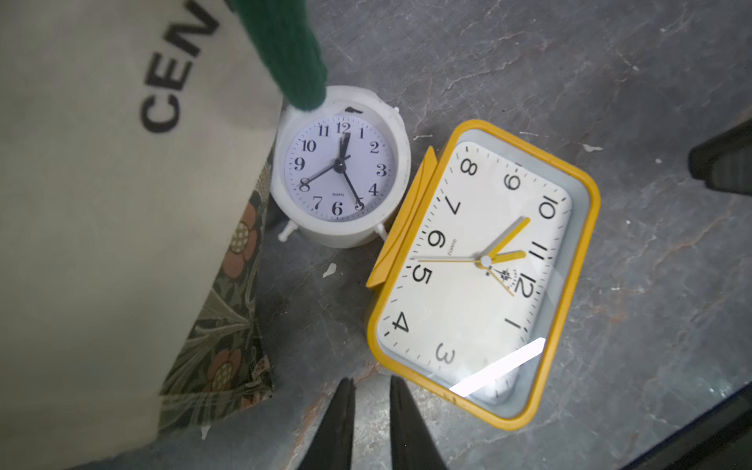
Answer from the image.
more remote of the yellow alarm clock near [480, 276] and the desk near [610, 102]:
The desk
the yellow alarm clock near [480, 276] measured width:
98 mm
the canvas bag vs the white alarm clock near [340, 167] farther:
The white alarm clock
